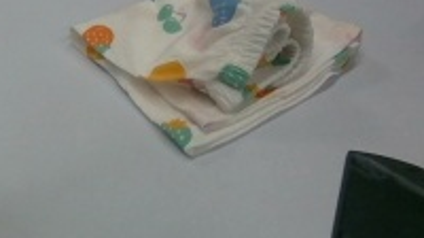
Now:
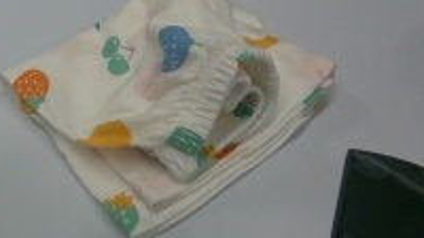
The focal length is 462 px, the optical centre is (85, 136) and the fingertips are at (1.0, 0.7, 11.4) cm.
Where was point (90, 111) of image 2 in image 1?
[148, 58]
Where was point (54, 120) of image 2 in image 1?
[118, 62]
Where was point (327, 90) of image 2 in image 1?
[354, 52]
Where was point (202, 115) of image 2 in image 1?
[248, 55]
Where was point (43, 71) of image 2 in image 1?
[108, 26]
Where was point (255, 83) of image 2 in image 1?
[292, 36]
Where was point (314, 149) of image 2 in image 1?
[343, 99]
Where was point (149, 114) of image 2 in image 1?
[202, 55]
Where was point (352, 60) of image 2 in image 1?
[375, 34]
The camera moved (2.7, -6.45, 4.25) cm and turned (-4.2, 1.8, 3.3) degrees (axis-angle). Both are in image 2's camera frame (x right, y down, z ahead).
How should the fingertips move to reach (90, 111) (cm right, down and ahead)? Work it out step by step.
Match in image 1: (148, 58)
Lens distortion: small
Without the rotation = (148, 58) rotated by (4.2, -1.8, -3.3) degrees = (129, 20)
Disparity in y = 20 - 111 = -91 px
Pixels from centre = 20 - 136 = -116 px
Depth = (focal length * move down - pixels from centre * move ahead) / disparity = (462 * (-6.45) - (-116) * 4.25) / (-91) = (-2979.9 - (-493)) / (-91) = -2486.9 / (-91) = 27.3 cm
Right of the camera = (x - centre x) * depth / focal length = (90 - 85) * 27.3 / 462 = 0.3 cm
Down from the camera = (y - centre y) * depth / focal length = (111 - 136) * 27.3 / 462 = -1.5 cm
From the fingertips = (right, down, depth) - fingertips = (0.3, -1.5, 27.3) - (1.0, 0.7, 11.4) = (-0.7, -2.2, 15.9) cm
If I closed now, would that point be between the fingertips? no
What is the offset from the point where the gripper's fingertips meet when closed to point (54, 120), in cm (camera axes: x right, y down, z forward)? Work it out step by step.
Match in image 1: (118, 62)
Lens distortion: small
Without the rotation = (118, 62) rotated by (4.2, -1.8, -3.3) degrees = (98, 26)
Disparity in y = 26 - 120 = -94 px
Pixels from centre = 26 - 136 = -110 px
Depth = (focal length * move down - pixels from centre * move ahead) / disparity = (462 * (-6.45) - (-110) * 4.25) / (-94) = (-2979.9 - (-467.5)) / (-94) = -2512.4 / (-94) = 26.7 cm
Right of the camera = (x - centre x) * depth / focal length = (54 - 85) * 26.7 / 462 = -1.8 cm
Down from the camera = (y - centre y) * depth / focal length = (120 - 136) * 26.7 / 462 = -0.9 cm
From the fingertips = (right, down, depth) - fingertips = (-1.8, -0.9, 26.7) - (1.0, 0.7, 11.4) = (-2.8, -1.6, 15.3) cm
If I closed now, would that point be between the fingertips? no
